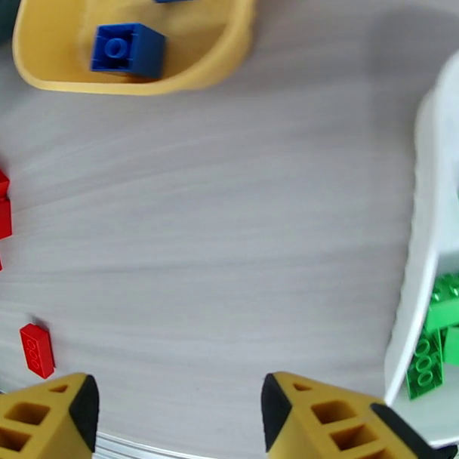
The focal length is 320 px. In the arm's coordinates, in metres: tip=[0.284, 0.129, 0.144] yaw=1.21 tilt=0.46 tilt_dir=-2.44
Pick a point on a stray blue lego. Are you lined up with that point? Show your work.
Stray blue lego: pixel (127, 48)
Going straight down, the gripper lands at: (269, 258)
Gap right in the image ≈ -0.078 m
Gap up in the image ≈ 0.135 m
Image right, in the arm's axes = (cos(yaw), sin(yaw)) = (cos(1.21), sin(1.21)) = (0.353, 0.936)
Image up, in the arm's axes = (-sin(yaw), cos(yaw)) = (-0.936, 0.353)
Move = gap right * image right + gap up * image up = -0.078 * (0.353, 0.936) + 0.135 * (-0.936, 0.353) = (-0.154, -0.025) m
New position = tip + move = (0.284, 0.129) + (-0.154, -0.025) = (0.130, 0.104) m
Distance to move = sqrt((-0.154)^2 + (-0.025)^2) = 0.156 m
Lined up (within 0.02 m)? 0.156 >= 0.02, so no
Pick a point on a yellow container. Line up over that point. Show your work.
Yellow container: pixel (207, 32)
Going straight down, the gripper lands at: (269, 258)
Gap right in the image ≈ -0.039 m
Gap up in the image ≈ 0.152 m
Image right, in the arm's axes = (cos(yaw), sin(yaw)) = (cos(1.21), sin(1.21)) = (0.353, 0.936)
Image up, in the arm's axes = (-sin(yaw), cos(yaw)) = (-0.936, 0.353)
Move = gap right * image right + gap up * image up = -0.039 * (0.353, 0.936) + 0.152 * (-0.936, 0.353) = (-0.156, 0.017) m
New position = tip + move = (0.284, 0.129) + (-0.156, 0.017) = (0.128, 0.146) m
Distance to move = sqrt((-0.156)^2 + 0.017^2) = 0.157 m
Lined up before the move (within 0.02 m)? 0.157 >= 0.02, so no
